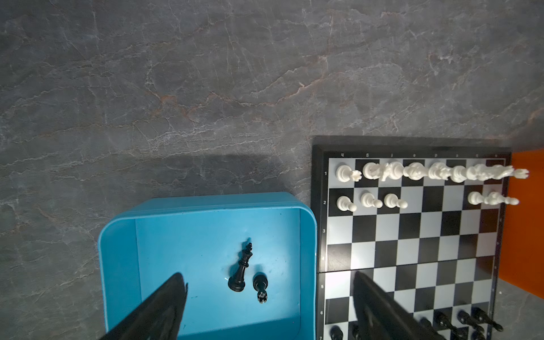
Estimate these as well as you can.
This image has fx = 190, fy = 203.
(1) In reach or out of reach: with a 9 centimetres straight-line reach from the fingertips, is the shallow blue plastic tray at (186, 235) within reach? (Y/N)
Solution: N
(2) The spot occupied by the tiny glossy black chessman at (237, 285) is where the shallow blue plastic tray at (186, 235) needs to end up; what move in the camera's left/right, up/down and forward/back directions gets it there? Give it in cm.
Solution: right: 5.8 / down: 5.0 / back: 0.4
